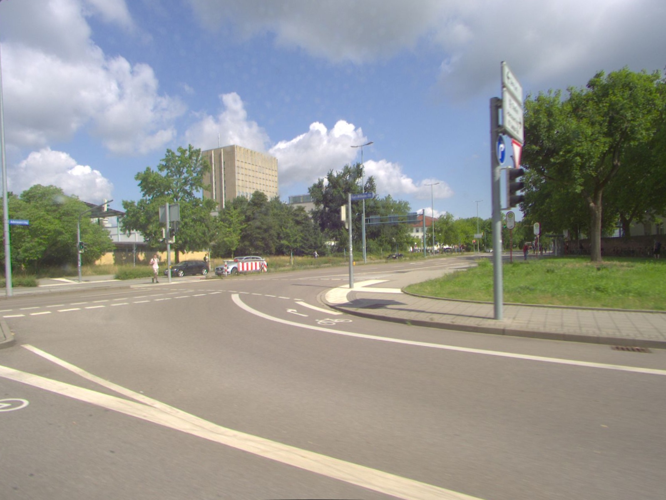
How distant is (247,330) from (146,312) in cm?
403

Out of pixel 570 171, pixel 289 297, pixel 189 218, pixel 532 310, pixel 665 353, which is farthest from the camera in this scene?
pixel 189 218

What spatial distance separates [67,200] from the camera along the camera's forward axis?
117 feet

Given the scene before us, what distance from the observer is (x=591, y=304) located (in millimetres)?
10150

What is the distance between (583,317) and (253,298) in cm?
922

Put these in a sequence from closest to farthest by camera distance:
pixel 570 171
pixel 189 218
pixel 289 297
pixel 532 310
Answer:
1. pixel 532 310
2. pixel 289 297
3. pixel 570 171
4. pixel 189 218

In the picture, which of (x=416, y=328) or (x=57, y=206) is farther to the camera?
(x=57, y=206)

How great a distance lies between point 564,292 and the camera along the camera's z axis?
11680 mm

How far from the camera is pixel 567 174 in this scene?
888 inches

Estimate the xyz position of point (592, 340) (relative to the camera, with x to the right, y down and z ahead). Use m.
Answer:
(4.57, 1.53, 7.41)

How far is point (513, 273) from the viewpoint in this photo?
18380 millimetres

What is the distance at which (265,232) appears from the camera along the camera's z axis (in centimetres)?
6502

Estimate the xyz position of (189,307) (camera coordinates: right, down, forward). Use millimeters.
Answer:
(-4206, 1617, 11727)

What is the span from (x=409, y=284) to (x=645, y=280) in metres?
7.75

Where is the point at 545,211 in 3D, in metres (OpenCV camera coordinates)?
(28.56, -5.00, 56.83)

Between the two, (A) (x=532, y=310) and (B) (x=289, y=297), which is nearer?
(A) (x=532, y=310)

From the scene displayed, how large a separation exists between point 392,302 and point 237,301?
4890 millimetres

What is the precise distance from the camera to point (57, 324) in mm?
9079

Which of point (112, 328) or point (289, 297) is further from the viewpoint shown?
point (289, 297)

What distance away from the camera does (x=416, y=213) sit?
67674 millimetres

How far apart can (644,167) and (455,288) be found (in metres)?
34.4

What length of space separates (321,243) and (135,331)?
2688 inches

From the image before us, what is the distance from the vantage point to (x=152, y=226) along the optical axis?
152ft
